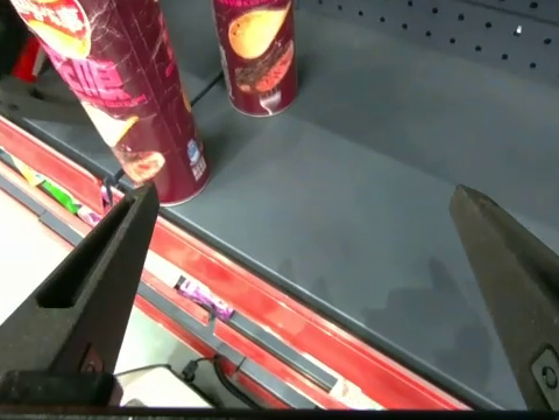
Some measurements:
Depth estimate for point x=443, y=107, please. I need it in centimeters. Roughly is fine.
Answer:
Depth: 34 cm.
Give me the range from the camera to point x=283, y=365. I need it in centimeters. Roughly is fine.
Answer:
The depth is 63 cm.
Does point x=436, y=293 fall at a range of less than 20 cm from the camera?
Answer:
no
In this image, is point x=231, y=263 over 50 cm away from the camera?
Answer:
no
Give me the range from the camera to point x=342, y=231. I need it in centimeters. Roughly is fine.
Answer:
About 28 cm from the camera.
